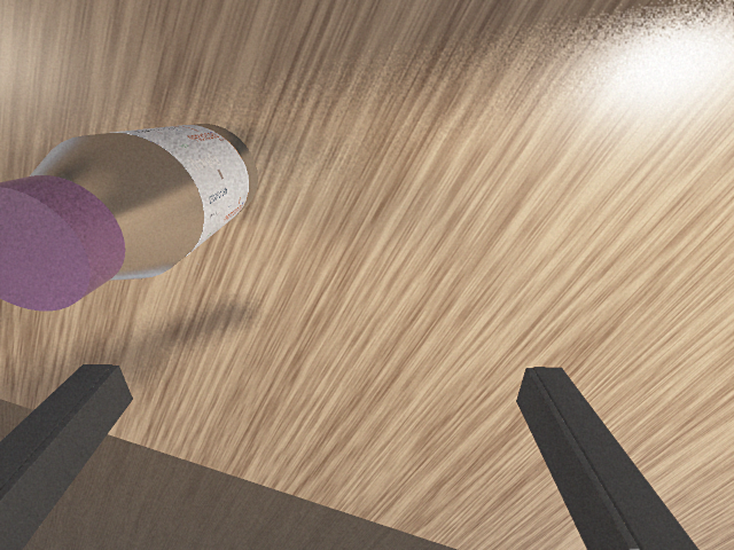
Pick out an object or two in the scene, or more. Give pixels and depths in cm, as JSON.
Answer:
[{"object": "bottle", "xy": [117, 210], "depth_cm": 9.1}]

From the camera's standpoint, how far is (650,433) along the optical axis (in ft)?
0.830

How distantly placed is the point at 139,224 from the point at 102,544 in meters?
2.347

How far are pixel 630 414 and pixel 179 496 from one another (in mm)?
1813

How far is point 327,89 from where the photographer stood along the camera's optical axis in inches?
6.35

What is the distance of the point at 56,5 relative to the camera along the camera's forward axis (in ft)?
0.487

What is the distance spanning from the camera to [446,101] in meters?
0.163

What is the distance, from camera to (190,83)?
16.0 centimetres

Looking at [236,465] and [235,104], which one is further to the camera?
[236,465]

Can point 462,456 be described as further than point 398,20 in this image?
Yes

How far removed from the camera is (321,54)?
15.5 centimetres

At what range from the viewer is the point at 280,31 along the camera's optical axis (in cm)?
15.2

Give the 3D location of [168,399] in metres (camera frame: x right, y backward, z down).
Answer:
(-0.135, -0.242, 0.085)

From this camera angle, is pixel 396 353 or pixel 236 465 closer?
pixel 396 353

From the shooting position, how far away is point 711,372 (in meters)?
0.229

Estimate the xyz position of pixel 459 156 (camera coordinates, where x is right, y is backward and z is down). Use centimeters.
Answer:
(4.5, -17.3, -5.8)

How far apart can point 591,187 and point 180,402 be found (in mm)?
281

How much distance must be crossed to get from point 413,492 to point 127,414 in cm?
22.0
